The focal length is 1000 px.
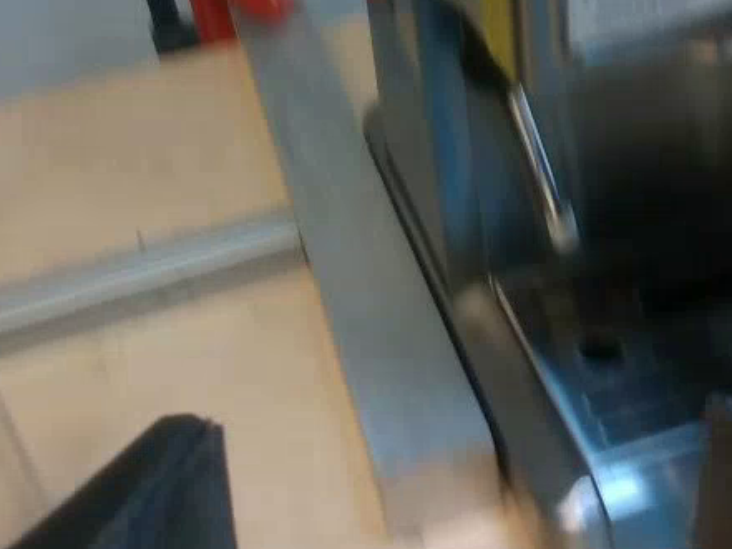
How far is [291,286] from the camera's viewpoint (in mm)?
570

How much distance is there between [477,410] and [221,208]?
263 millimetres

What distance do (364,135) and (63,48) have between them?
0.72 m

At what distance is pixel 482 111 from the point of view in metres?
0.41

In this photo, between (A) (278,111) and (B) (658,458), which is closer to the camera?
(B) (658,458)

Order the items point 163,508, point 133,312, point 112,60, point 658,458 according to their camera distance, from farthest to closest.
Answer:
point 112,60, point 133,312, point 658,458, point 163,508

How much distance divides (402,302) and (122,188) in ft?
0.84

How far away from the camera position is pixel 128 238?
62.1cm

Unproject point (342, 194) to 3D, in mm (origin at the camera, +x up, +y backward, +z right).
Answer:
(44, -556, -13)

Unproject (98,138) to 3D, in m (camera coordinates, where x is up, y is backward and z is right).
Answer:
(0.094, -0.707, -0.183)

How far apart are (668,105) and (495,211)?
0.09 metres

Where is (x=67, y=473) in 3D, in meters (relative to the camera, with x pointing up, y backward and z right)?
(-0.095, -0.496, -0.142)

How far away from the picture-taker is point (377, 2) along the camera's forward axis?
0.47 meters

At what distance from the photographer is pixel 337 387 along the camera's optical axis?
509 mm

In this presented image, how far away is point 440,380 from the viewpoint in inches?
17.46

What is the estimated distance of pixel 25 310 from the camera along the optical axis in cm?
55.7

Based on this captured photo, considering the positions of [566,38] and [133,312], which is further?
[133,312]

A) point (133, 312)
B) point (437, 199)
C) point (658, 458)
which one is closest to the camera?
point (658, 458)

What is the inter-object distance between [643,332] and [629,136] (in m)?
0.09

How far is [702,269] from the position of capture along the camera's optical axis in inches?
17.60

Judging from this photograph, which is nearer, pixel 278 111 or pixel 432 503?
pixel 432 503

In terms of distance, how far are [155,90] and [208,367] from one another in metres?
0.28

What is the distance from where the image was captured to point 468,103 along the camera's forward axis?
0.41m
